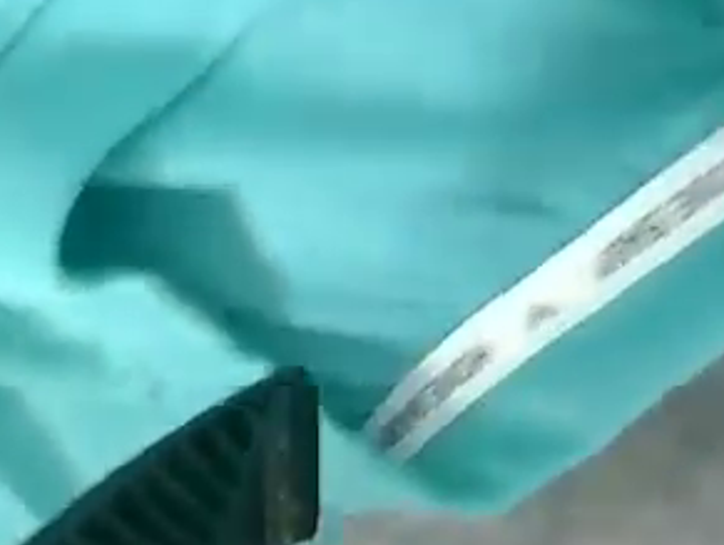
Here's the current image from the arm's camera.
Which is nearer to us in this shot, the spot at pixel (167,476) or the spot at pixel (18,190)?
The spot at pixel (167,476).
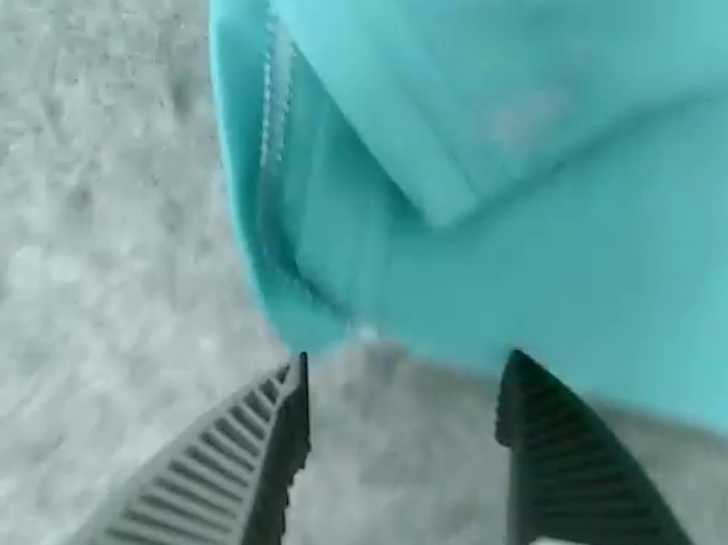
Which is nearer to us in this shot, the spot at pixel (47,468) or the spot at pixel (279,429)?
The spot at pixel (279,429).
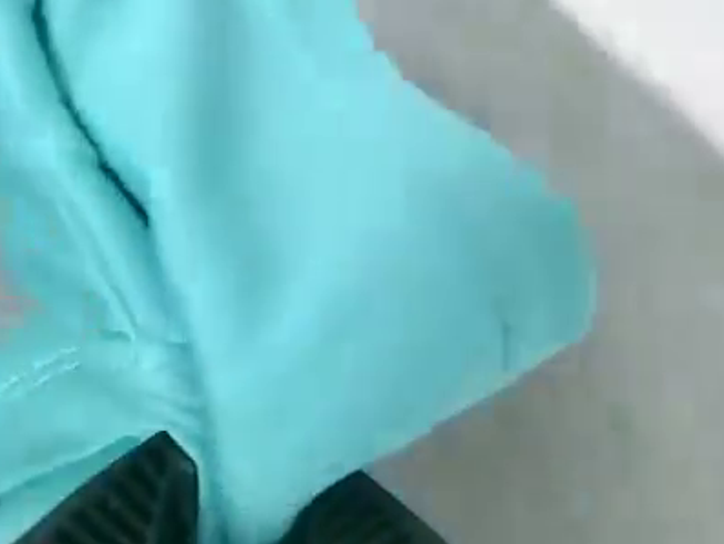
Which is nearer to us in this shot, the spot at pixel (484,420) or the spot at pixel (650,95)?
The spot at pixel (484,420).
